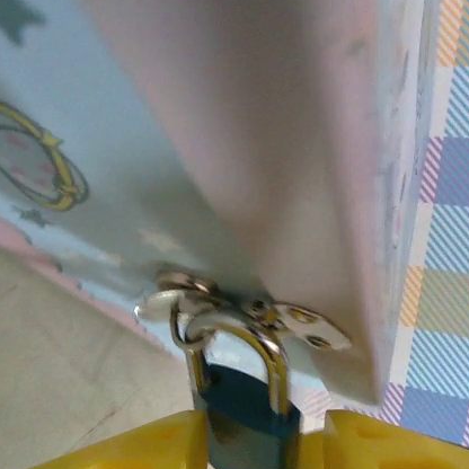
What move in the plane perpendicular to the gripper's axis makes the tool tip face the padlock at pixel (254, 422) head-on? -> left 0.2 cm; up 0.7 cm
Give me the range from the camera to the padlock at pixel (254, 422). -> approximately 8.7 cm
